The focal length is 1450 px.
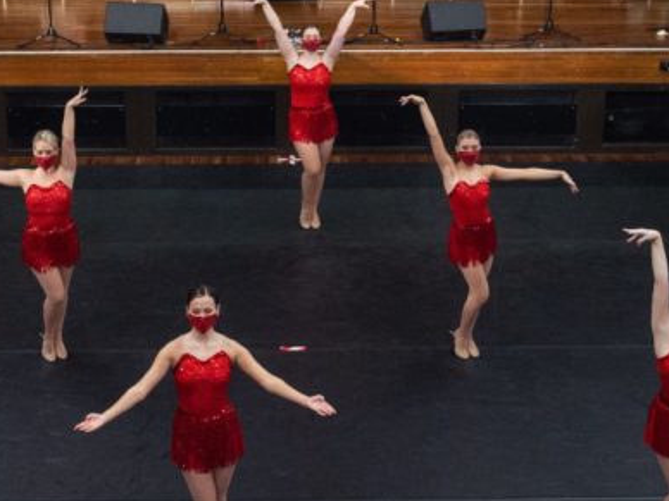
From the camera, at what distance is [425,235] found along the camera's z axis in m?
10.2

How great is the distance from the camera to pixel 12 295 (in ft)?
29.9

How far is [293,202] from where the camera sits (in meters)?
10.7

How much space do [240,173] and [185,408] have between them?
5.62 metres

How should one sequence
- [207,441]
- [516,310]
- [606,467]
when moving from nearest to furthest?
[207,441] < [606,467] < [516,310]

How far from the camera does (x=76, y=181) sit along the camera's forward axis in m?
11.1

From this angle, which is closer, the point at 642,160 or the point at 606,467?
the point at 606,467

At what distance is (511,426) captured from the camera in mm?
7694

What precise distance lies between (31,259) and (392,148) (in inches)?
182

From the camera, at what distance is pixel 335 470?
286 inches

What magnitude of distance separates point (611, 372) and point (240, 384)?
2.09m

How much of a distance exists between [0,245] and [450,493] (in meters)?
4.16

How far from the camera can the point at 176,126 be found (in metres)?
11.7

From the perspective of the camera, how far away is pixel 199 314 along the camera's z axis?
5.78 m

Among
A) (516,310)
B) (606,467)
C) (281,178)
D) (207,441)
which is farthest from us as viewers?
(281,178)

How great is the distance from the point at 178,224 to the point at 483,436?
3.48 metres

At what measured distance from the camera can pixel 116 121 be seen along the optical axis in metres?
11.7

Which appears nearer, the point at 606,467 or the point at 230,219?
the point at 606,467

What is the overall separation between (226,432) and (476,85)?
6.37 m

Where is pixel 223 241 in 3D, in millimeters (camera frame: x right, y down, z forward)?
(-769, -60, 9976)

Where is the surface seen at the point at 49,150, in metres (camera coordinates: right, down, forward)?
(-1.50, -0.52, 7.53)

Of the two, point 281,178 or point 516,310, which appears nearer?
point 516,310

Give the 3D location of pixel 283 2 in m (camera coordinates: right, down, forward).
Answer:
(-0.47, -2.29, 13.27)
